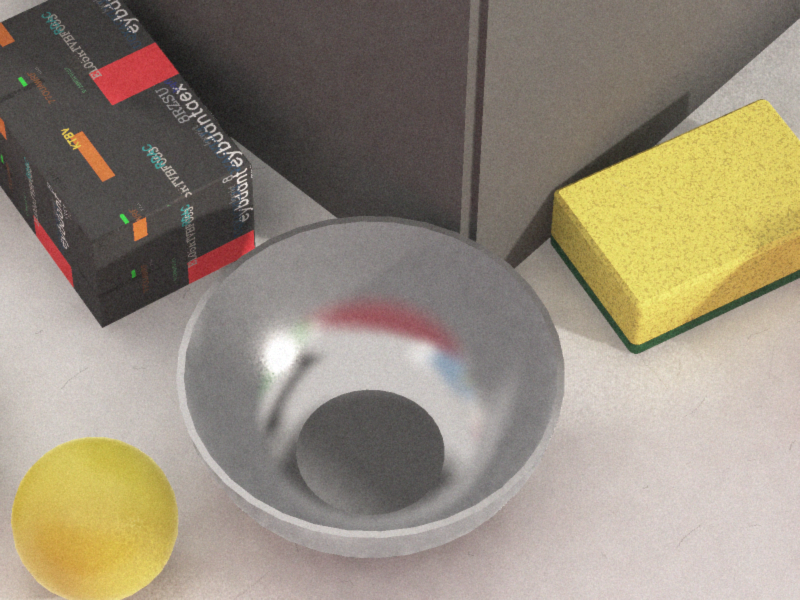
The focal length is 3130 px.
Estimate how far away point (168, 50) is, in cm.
140.2
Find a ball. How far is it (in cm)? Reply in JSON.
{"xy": [94, 519], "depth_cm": 122.1}
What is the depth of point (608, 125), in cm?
135.6
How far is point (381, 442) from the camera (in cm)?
131.2
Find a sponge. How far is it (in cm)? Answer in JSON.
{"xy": [686, 226], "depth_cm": 133.9}
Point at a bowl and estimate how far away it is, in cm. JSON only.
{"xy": [370, 384], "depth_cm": 132.9}
